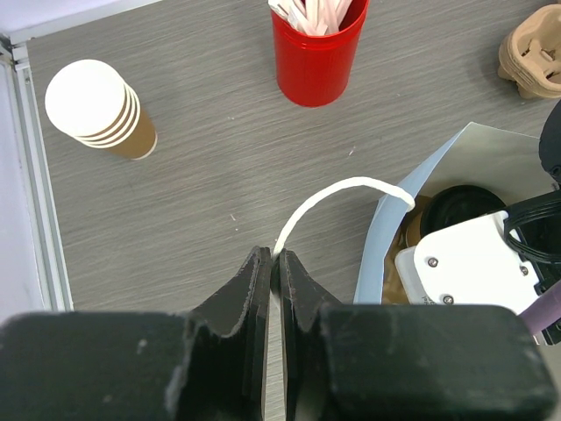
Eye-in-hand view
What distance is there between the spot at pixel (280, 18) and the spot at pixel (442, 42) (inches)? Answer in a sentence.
Measured in 3D, the distance from the spot at pixel (280, 18) to the spot at pixel (442, 42) is 11.4 inches.
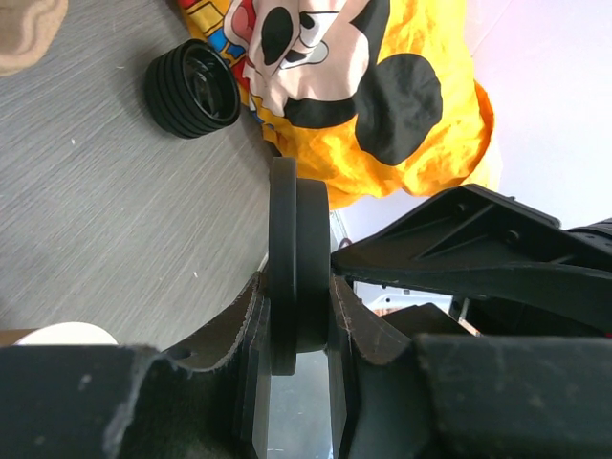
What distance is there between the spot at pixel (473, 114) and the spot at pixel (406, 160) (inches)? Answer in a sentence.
Measured in 3D, the distance from the spot at pixel (473, 114) to the spot at pixel (406, 160) is 4.8 inches.
